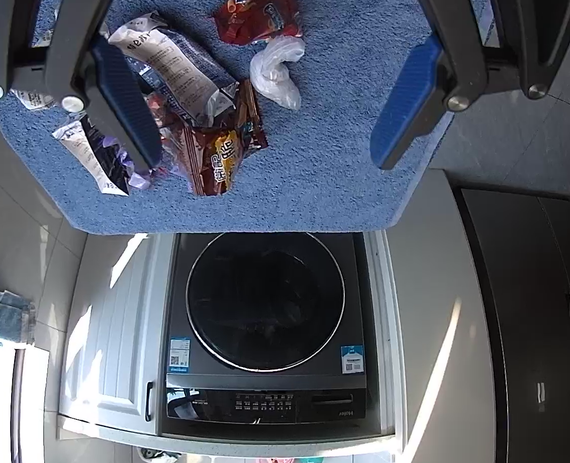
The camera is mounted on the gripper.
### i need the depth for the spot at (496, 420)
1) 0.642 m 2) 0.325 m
1

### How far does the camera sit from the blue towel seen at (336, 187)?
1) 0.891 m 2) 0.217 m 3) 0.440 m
3

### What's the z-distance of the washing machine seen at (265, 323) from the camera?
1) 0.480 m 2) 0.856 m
2

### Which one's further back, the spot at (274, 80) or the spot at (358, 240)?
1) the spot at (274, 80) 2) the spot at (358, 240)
2

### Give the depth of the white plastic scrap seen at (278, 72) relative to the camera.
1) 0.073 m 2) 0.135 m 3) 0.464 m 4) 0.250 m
4

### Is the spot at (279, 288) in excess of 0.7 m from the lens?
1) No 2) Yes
2

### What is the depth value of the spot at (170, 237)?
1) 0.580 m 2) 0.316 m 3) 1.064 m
3

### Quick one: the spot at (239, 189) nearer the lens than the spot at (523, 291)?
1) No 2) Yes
2

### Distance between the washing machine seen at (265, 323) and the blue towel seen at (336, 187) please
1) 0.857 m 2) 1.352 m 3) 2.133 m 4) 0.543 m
4

